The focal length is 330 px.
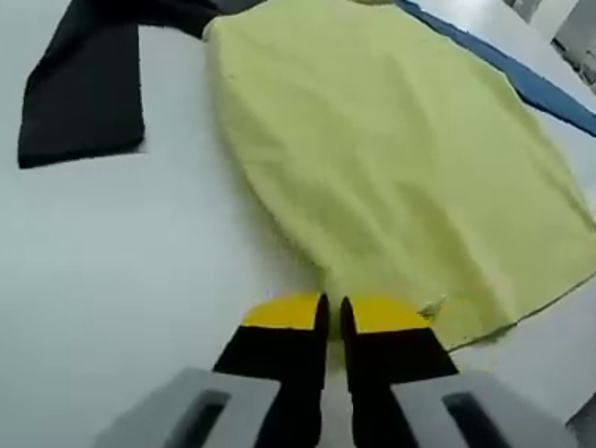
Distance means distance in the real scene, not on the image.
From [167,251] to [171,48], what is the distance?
16.7cm

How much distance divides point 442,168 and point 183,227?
0.567 ft

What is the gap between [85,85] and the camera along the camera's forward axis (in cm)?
18.0

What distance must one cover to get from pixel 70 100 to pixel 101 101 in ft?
0.083

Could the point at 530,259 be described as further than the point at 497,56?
No

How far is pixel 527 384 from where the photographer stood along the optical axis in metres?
0.149

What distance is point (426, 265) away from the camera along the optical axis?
16.9cm

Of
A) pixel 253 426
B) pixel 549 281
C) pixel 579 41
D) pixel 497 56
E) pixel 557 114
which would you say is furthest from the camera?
pixel 579 41

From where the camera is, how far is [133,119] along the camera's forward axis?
0.589ft

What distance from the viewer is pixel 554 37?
10.831ft

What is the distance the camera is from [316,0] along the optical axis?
303 mm

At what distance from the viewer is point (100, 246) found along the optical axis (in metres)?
0.143

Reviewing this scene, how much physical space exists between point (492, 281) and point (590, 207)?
0.203 m

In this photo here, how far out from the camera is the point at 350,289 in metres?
0.140

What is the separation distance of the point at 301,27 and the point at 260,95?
0.116 m

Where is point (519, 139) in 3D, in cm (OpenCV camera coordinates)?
(21.6, -7.3, 26.6)

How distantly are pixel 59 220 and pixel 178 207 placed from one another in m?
0.068

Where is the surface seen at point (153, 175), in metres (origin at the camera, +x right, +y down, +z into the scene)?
(-0.079, -0.023, 0.168)

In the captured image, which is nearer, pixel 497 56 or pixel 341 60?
pixel 341 60

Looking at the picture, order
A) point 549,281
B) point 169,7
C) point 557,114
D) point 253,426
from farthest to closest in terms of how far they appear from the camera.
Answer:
point 557,114, point 169,7, point 549,281, point 253,426

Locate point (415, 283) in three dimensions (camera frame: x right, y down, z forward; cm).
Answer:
(5.5, 3.0, 15.2)

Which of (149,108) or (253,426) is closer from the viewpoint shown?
(253,426)

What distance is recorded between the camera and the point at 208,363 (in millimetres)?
132
